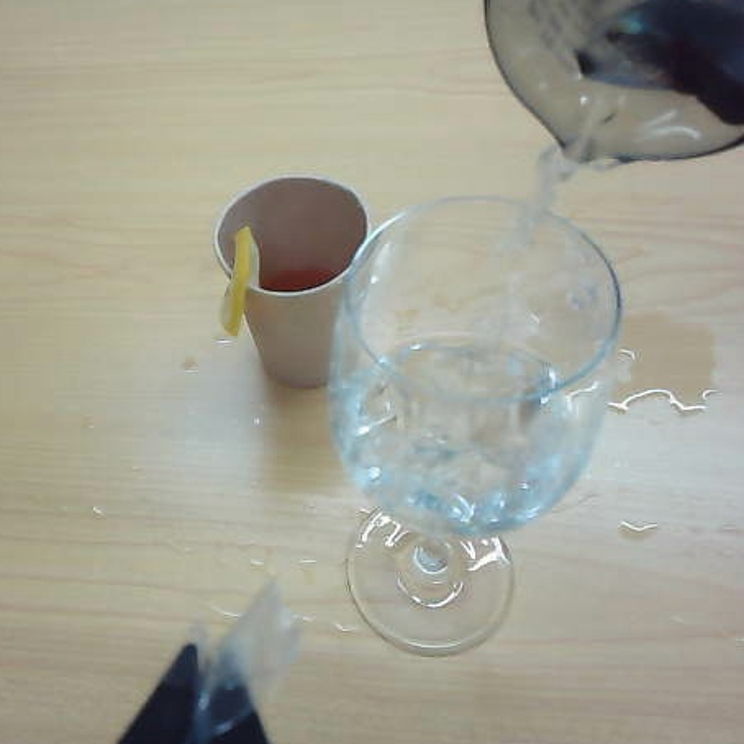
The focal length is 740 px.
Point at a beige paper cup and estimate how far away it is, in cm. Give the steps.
Location: (308, 223)
Edges: (258, 351), (306, 177)
Span in pixels = √((306 − 258)² + (351 − 177)²) = 180 px
True span ≈ 9.0 cm
Distance from the camera = focal length × true span / span in pixels = 740 × 9.0 / 180 = 37.0 cm
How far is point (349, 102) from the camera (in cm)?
53.8
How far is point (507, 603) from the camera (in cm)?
33.1
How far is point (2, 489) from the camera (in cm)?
39.1
